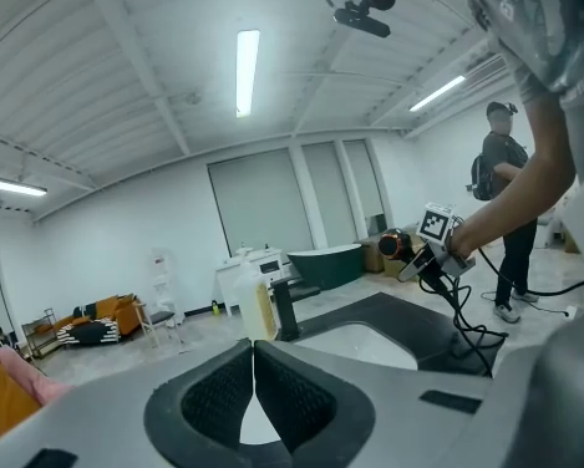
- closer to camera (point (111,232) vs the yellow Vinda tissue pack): Not found.
- point (111,336) camera depth: 1.7 metres.
- depth reading for point (387,184): 3.9 metres.
